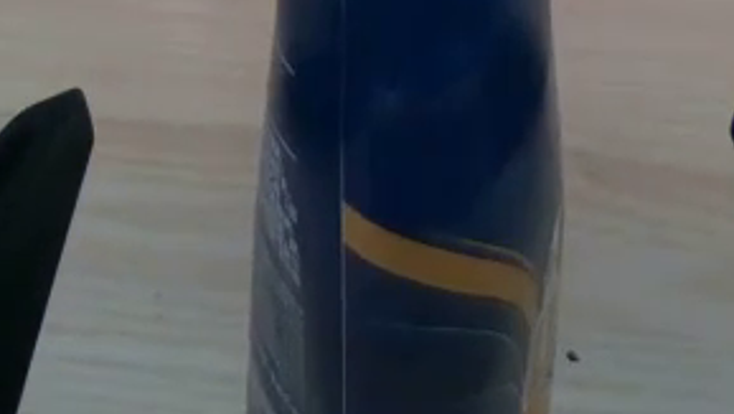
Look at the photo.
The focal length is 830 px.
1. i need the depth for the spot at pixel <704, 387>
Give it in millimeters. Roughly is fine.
Roughly 214 mm.
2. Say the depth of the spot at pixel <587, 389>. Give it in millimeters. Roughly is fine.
Close to 212 mm.
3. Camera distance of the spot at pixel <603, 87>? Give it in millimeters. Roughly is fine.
Its depth is about 298 mm.
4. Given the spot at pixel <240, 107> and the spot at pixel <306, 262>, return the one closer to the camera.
The spot at pixel <306, 262> is the nearer one.
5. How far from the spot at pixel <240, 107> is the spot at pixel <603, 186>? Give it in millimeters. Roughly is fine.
Around 125 mm.
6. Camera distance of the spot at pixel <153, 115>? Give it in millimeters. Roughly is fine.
About 284 mm.
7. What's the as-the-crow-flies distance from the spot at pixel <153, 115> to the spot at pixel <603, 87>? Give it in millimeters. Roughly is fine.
The distance is about 160 mm.
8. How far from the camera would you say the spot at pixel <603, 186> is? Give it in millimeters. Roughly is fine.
The depth is 262 mm.
